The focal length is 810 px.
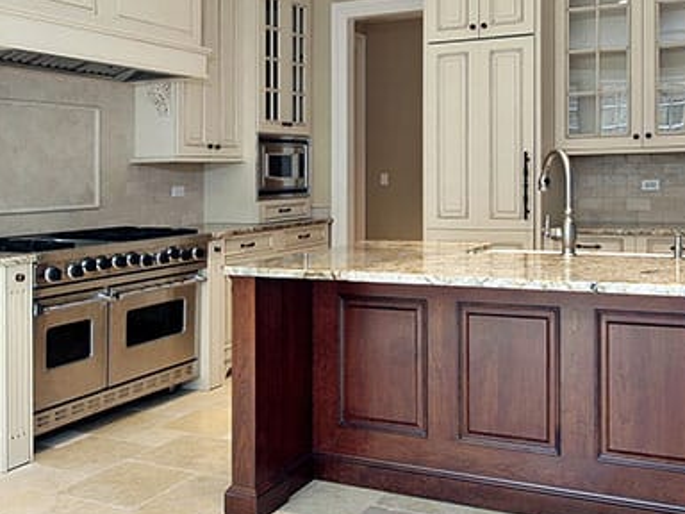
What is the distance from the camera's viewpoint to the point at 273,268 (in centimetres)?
276

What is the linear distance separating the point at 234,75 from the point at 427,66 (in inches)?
51.6

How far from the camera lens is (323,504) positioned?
3033 millimetres

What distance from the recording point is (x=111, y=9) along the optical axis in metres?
4.21

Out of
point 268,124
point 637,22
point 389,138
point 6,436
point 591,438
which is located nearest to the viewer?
point 591,438

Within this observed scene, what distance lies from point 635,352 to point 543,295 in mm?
353

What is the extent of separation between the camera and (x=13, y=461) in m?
3.59

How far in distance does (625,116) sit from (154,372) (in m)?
3.01

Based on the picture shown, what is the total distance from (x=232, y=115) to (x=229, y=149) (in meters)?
0.24

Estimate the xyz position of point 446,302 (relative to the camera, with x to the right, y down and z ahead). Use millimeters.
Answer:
(374, 158, 2846)

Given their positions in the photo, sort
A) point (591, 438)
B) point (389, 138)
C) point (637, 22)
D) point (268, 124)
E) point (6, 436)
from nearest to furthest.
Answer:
1. point (591, 438)
2. point (6, 436)
3. point (637, 22)
4. point (268, 124)
5. point (389, 138)

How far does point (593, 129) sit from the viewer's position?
4.74 m

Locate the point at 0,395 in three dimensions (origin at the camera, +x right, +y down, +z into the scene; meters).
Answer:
(-1.37, 0.56, 3.54)

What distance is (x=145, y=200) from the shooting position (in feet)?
17.1

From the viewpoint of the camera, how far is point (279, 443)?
3.03 meters

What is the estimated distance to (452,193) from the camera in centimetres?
490

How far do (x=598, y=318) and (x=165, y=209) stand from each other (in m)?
3.43

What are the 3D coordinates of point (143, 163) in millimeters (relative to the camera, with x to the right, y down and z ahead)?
(-1186, -577, 5092)

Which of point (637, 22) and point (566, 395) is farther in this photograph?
point (637, 22)

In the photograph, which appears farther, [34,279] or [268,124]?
[268,124]

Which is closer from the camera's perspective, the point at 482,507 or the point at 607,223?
the point at 482,507

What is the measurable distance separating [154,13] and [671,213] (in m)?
3.22

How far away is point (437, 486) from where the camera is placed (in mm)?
2958
